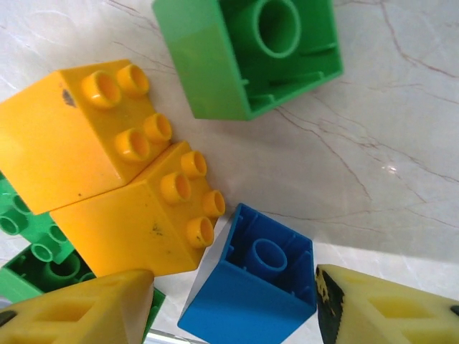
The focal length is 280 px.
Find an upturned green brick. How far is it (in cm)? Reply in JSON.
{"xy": [244, 50], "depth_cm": 6.4}
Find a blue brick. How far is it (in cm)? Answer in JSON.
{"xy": [252, 287], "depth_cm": 8.1}
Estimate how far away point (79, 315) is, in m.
0.07
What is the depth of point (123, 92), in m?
0.08
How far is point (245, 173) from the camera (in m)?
0.10
